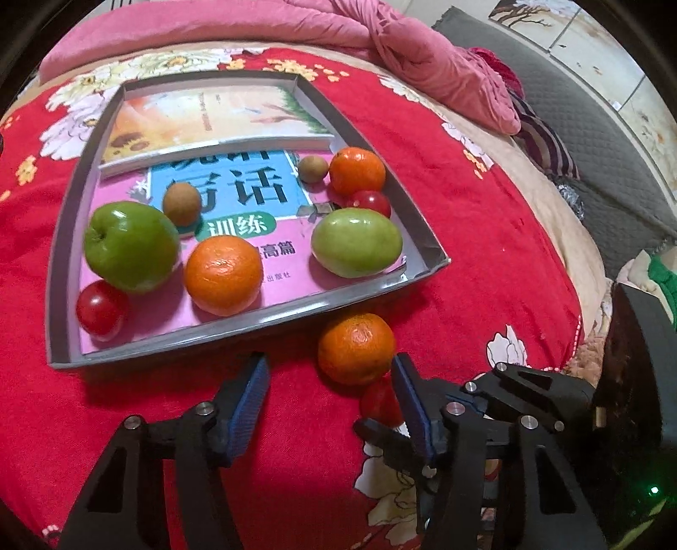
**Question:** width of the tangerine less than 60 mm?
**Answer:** yes

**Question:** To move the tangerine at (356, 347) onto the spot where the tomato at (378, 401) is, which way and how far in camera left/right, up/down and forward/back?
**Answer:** 13 mm to the right, then 32 mm down, then 9 mm forward

